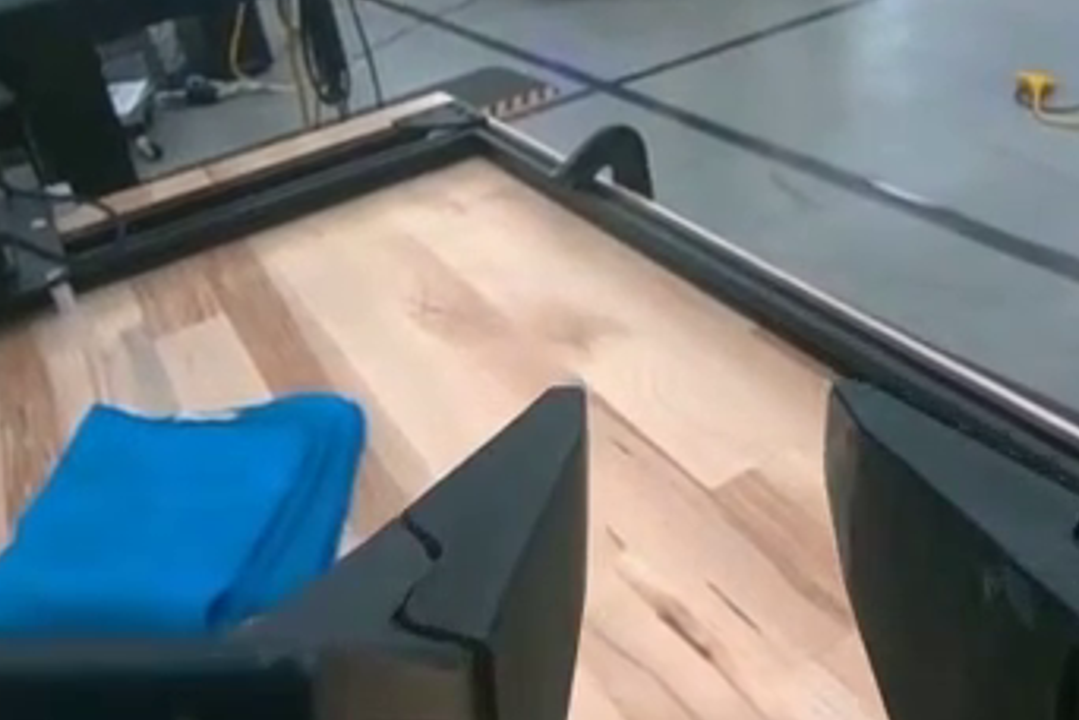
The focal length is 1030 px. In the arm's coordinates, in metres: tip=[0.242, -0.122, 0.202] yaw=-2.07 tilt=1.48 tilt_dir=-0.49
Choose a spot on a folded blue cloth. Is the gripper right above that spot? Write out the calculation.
Folded blue cloth: at (165, 510)
Going straight down, the gripper lands: below the image
Error right in the image: about -0.226 m
Error up in the image: about 0.260 m
Image right, in the arm's axes = (cos(yaw), sin(yaw)) = (cos(-2.07), sin(-2.07)) = (-0.479, -0.878)
Image up, in the arm's axes = (-sin(yaw), cos(yaw)) = (0.878, -0.479)
Move = error right * image right + error up * image up = -0.226 * (-0.479, -0.878) + 0.260 * (0.878, -0.479) = (0.337, 0.074) m
New position = tip + move = (0.242, -0.122) + (0.337, 0.074) = (0.579, -0.048) m
Distance to move = sqrt(0.337^2 + 0.074^2) = 0.345 m
Lined up (within 0.02 m)? 0.345 >= 0.02, so no
